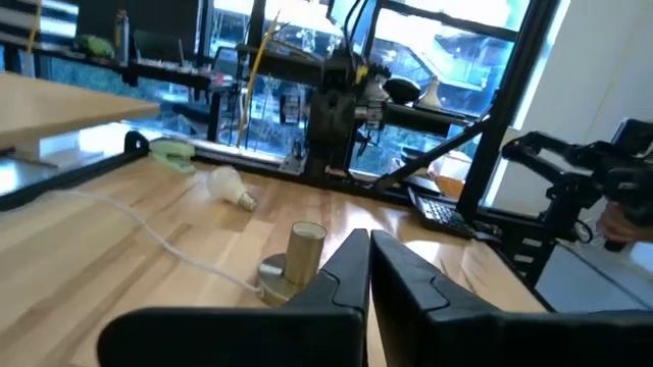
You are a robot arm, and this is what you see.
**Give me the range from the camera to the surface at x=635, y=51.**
About 2537 mm

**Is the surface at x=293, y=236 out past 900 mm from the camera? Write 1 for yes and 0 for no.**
0

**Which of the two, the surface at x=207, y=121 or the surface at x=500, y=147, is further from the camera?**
The surface at x=207, y=121

